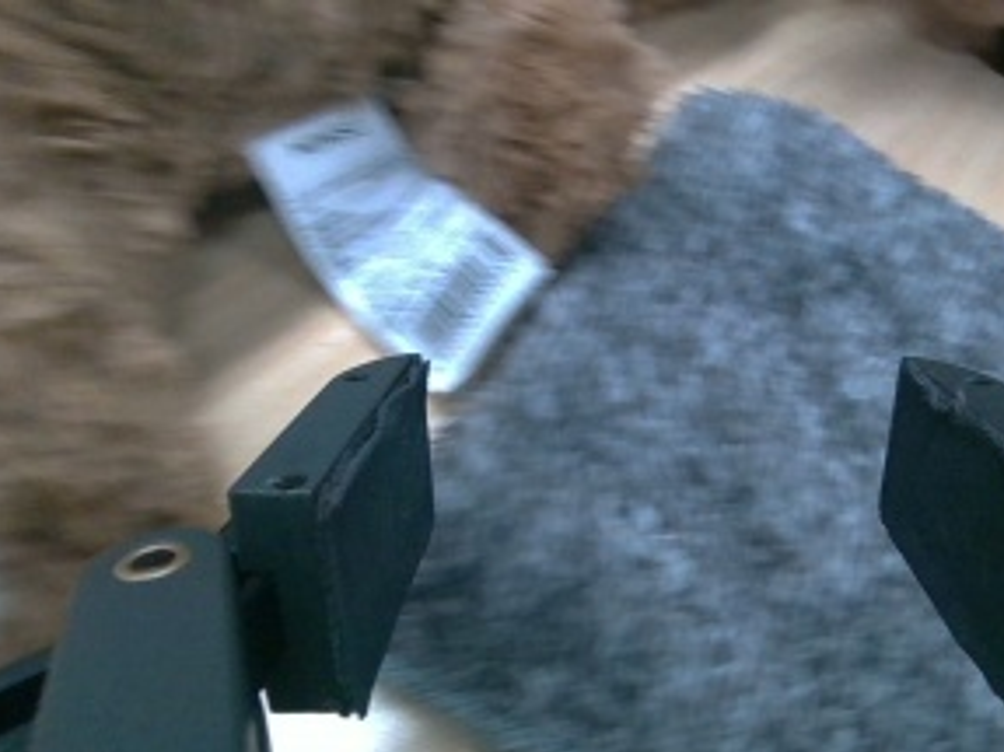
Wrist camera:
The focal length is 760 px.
1. To shove the grey fuzzy garment at <669, 627> toward the middle of the image, which side of it do you press on, left or right?
right
2. With x growing to the right, is centre_x minus the grey fuzzy garment at <669, 627>'s x less than zero?
yes
